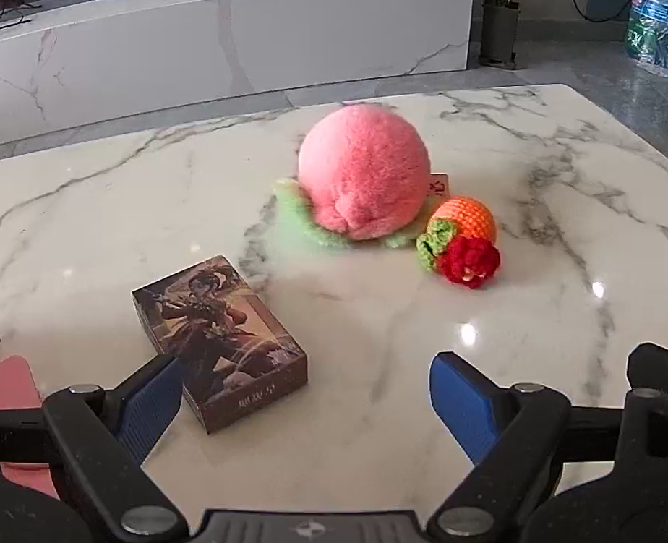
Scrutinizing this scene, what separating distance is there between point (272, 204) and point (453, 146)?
0.169m

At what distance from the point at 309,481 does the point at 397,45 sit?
1.517m

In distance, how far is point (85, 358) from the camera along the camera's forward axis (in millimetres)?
266

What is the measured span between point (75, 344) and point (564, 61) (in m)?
1.975

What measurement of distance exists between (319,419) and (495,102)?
1.295 feet

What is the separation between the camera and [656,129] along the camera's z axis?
140.8cm

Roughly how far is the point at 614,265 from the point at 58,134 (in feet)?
4.665

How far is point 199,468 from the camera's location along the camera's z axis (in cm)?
22.4

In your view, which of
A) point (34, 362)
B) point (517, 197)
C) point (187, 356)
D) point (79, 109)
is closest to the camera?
point (187, 356)

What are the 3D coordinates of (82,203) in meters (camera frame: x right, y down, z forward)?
(-0.190, -0.049, 0.374)

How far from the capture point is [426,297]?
1.004 ft

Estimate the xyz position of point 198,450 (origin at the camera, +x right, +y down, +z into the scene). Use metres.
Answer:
(-0.061, 0.082, 0.231)

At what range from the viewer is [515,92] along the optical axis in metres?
0.535

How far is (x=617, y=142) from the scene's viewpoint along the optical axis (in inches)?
18.04

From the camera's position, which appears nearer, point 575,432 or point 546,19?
point 575,432

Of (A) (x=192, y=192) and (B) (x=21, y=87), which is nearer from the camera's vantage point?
(A) (x=192, y=192)

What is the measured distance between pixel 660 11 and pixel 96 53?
6.558 ft

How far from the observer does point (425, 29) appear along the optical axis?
1502mm

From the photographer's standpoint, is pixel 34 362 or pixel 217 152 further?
pixel 217 152

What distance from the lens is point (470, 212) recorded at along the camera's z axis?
0.302 m

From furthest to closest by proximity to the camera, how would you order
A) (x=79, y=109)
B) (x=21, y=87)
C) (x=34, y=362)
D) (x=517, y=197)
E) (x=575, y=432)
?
(x=79, y=109), (x=21, y=87), (x=517, y=197), (x=34, y=362), (x=575, y=432)

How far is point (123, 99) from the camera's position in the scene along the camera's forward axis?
4.420 ft

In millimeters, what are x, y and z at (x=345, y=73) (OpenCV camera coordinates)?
(36, -584, 1524)
